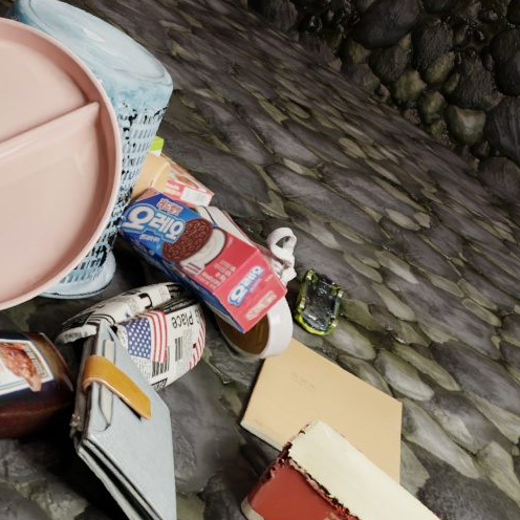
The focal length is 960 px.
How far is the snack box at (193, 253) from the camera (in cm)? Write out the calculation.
Edge pixels: (132, 200), (271, 309)
Physical span ≈ 16.1 cm
Apparent span = √((271 - 132)² + (309 - 200)²) = 177 px
Depth = focal length · physical span / apparent span = 960 · 16.1 / 177 = 87.3 cm
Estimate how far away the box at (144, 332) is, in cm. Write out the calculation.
Edge pixels: (81, 310), (196, 365)
Physical span ≈ 10.3 cm
Apparent span = √((196 - 81)² + (365 - 310)²) = 127 px
Depth = focal length · physical span / apparent span = 960 · 10.3 / 127 = 77.9 cm
